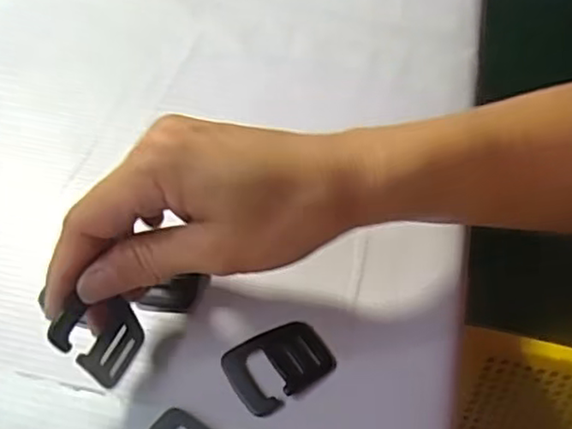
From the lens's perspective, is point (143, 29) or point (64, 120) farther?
point (143, 29)

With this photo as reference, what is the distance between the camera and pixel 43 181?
0.348 m

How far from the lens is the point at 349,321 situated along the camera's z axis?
29.5 centimetres

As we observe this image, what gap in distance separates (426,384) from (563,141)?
0.117m

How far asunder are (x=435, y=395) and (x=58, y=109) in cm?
26.3

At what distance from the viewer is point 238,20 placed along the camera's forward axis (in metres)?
0.441

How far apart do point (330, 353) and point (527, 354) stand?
14.8cm

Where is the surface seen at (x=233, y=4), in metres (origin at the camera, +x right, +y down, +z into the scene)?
(-0.035, -0.141, 0.453)

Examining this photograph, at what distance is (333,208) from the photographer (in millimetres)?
236

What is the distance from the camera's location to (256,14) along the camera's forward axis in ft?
1.461

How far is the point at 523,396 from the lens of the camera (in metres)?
0.390

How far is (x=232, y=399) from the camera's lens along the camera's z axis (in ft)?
0.882

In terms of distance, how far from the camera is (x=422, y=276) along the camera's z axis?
318 mm

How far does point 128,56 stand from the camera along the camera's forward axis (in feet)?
1.347

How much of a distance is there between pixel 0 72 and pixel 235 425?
0.882 ft

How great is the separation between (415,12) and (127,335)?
0.317 meters

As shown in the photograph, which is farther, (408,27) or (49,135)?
(408,27)

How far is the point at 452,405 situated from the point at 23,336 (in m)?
0.189

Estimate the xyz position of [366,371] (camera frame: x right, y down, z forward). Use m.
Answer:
(0.035, 0.069, 0.278)

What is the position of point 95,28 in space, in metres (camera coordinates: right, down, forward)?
(-0.121, -0.118, 0.431)
